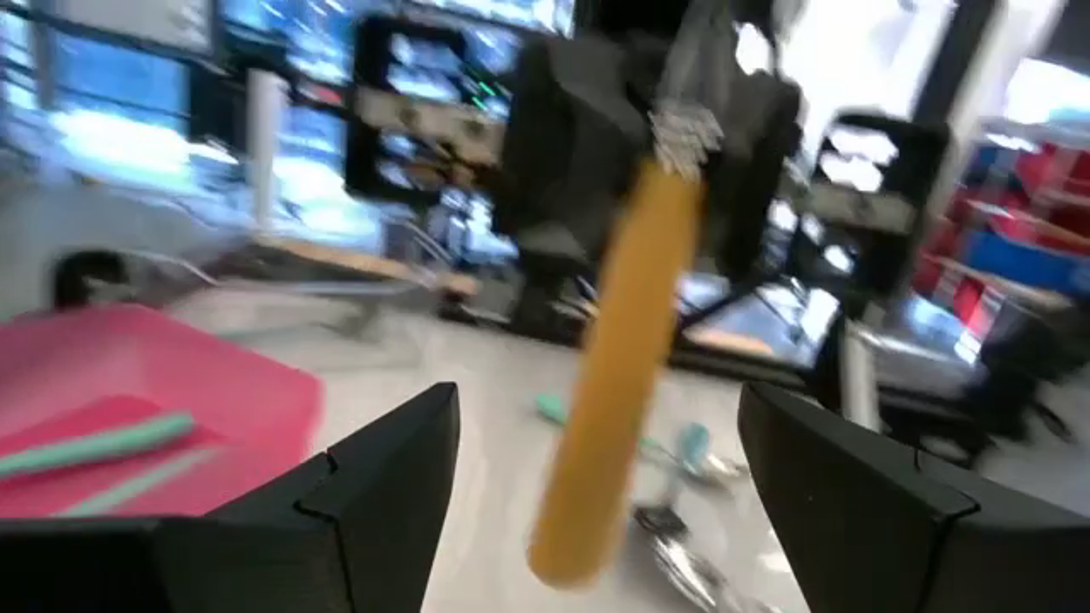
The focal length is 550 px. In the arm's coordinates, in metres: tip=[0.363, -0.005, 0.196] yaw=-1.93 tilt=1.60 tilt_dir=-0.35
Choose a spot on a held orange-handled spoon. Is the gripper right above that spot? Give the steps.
Held orange-handled spoon: pixel (622, 365)
Where the gripper would land: (601, 408)
Offset right in the picture ≈ 0.001 m
Offset up in the picture ≈ -0.001 m
Picture right, in the arm's axes = (cos(yaw), sin(yaw)) = (cos(-1.93), sin(-1.93)) = (-0.352, -0.936)
Picture up, in the arm's axes = (-sin(yaw), cos(yaw)) = (0.936, -0.352)
Move = offset right * picture right + offset up * picture up = 0.001 * (-0.352, -0.936) + (-0.001) * (0.936, -0.352) = (-0.001, -0.001) m
Goal = tip + move = (0.363, -0.005) + (-0.001, -0.001) = (0.362, -0.006) m
Length of the move = sqrt((-0.001)^2 + (-0.001)^2) = 0.001 m
Lined up (within 0.02 m)? 0.001 < 0.02, so yes
